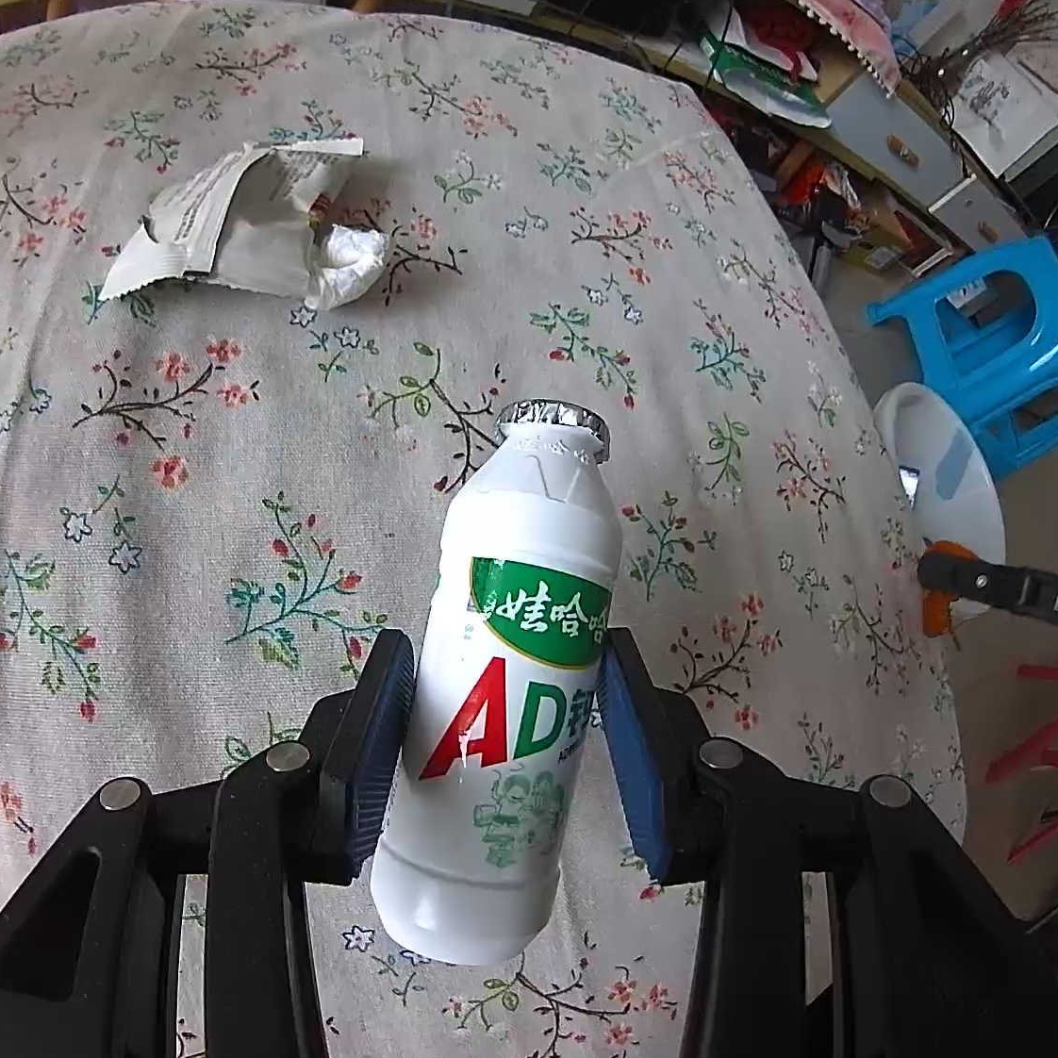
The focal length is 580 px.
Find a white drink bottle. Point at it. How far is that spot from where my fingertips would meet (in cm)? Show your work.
Where the fingertips would meet: at (508, 647), depth ≈ 13.1 cm
White drink bottle: at (506, 672), depth ≈ 8.8 cm
Ahead = object depth − fingertip depth = 8.8 − 13.1 = -4.3 cm
Right of the fingertips ≈ 0.0 cm
Down from the fingertips ≈ -0.7 cm
Total distance = √(ahead² + right² + down²) = √((-4.3)² + 0.0² + (-0.7)²) = 4.4 cm
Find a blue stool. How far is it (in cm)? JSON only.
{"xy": [988, 371], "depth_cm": 76.2}
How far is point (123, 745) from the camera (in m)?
0.122
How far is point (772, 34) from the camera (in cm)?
69.4
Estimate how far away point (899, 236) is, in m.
1.031
